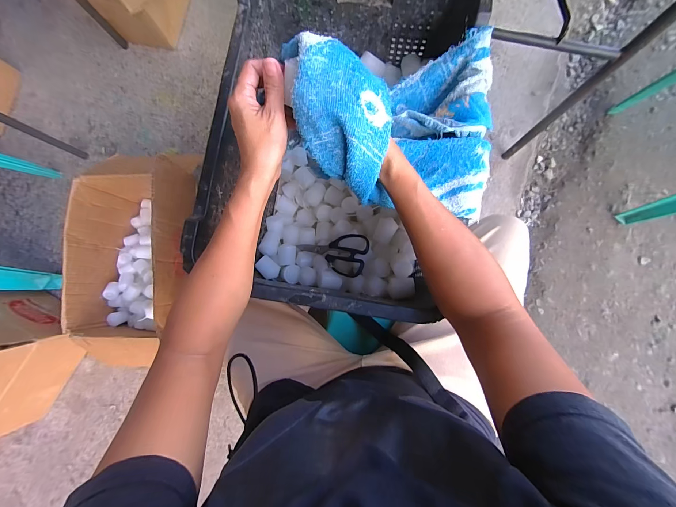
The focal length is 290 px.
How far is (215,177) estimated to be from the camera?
41.5 centimetres

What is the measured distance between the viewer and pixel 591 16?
1.069 m

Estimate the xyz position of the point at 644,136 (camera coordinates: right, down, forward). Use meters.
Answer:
(1.043, -0.400, 0.979)

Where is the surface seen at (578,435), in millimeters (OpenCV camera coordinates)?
(146, 111, 175)

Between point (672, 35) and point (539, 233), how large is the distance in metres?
0.946

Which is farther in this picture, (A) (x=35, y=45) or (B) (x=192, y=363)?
(A) (x=35, y=45)

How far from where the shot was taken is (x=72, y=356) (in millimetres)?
975

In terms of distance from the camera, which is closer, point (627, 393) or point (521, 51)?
point (627, 393)

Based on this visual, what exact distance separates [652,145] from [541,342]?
123.3 cm

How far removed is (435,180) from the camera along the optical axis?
0.378 metres

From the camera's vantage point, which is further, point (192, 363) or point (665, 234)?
point (665, 234)

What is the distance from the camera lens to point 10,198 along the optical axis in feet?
3.592

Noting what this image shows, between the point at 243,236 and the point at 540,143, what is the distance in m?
1.129

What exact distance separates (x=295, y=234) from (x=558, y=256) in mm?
863

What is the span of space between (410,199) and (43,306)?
1.280 m

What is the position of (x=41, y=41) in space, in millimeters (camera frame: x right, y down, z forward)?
(-1205, -863, 1168)

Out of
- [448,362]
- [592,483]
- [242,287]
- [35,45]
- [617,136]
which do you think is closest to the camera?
[592,483]

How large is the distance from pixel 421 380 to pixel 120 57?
1512 millimetres

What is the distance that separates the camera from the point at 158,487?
20.0 centimetres

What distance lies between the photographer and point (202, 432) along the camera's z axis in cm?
27.8

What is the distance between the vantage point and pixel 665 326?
87.1 cm

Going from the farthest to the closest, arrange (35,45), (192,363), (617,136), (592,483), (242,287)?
1. (35,45)
2. (617,136)
3. (242,287)
4. (192,363)
5. (592,483)

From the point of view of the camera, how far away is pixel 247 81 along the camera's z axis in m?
0.305
